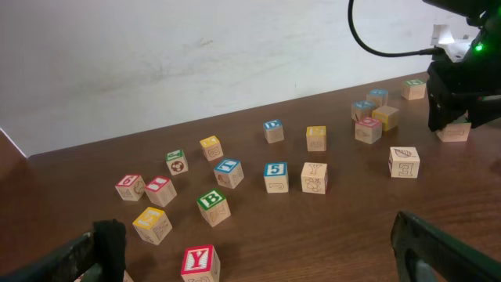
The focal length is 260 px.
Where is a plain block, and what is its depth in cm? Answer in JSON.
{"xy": [404, 160], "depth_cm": 31.5}
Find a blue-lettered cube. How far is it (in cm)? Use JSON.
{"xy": [228, 171], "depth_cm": 36.6}
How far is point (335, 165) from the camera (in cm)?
38.0
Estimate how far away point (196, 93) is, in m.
0.593
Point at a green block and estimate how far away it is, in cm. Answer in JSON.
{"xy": [213, 198], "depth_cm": 32.4}
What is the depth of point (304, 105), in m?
0.577
